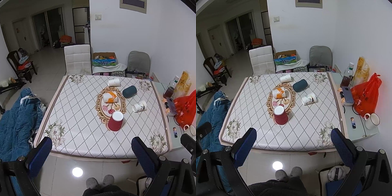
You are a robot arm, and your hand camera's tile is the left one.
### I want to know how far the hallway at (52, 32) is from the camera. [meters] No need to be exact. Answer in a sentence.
The hallway at (52, 32) lies at roughly 3.17 meters from the camera.

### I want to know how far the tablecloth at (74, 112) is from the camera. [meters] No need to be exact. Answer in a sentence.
The tablecloth at (74, 112) lies at roughly 0.65 meters from the camera.

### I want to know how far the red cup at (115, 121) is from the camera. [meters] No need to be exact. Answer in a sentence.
The red cup at (115, 121) lies at roughly 0.49 meters from the camera.

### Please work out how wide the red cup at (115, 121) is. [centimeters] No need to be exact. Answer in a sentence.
The physical width of the red cup at (115, 121) comes out to 8 centimeters.

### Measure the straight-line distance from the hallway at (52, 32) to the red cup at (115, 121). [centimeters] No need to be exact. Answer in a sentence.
The segment joining the hallway at (52, 32) and the red cup at (115, 121) has a length of 480 centimeters.

